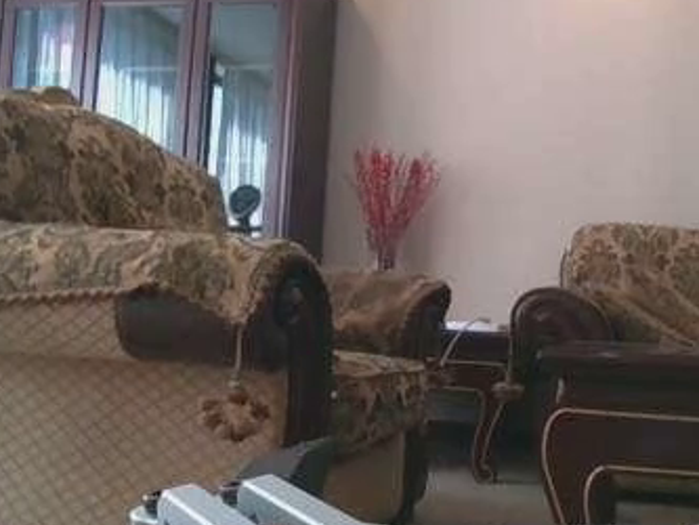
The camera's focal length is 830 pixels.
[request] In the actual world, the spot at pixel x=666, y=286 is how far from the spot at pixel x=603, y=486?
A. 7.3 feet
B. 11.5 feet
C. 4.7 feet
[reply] C. 4.7 feet
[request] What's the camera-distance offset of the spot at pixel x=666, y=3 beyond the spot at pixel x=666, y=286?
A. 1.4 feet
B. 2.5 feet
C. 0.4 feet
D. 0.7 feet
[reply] B. 2.5 feet
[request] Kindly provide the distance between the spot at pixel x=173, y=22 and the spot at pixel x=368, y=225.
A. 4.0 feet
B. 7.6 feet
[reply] A. 4.0 feet
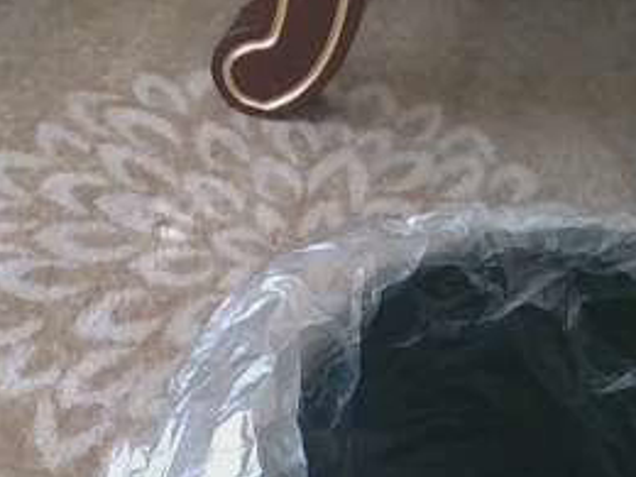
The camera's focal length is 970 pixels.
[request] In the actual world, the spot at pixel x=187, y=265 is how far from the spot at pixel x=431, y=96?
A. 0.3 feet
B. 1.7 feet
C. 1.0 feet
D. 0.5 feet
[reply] C. 1.0 feet
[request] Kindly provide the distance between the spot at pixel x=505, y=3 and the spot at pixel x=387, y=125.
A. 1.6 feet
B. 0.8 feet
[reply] B. 0.8 feet
